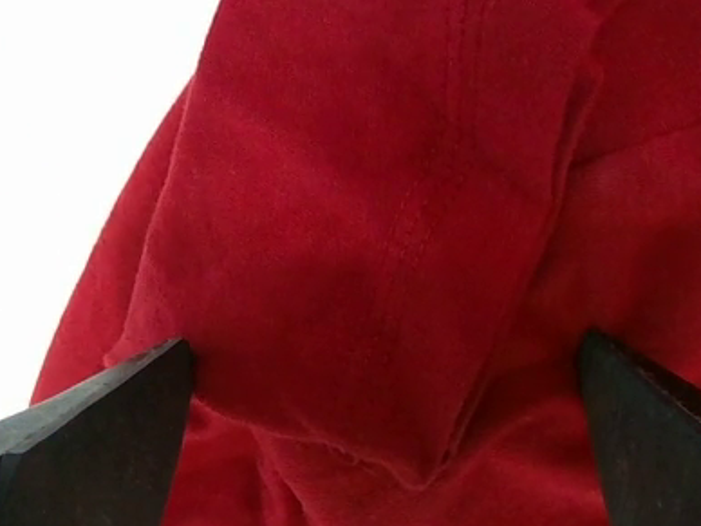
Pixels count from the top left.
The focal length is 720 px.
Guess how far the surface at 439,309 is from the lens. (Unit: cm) 13.9 centimeters.
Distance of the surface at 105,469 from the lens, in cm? 11.0 centimeters.
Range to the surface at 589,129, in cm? 12.9 centimeters.
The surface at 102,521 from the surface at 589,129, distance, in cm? 10.5 centimeters.
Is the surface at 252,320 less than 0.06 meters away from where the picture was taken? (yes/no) No.
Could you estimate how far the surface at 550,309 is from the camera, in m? 0.142 meters.
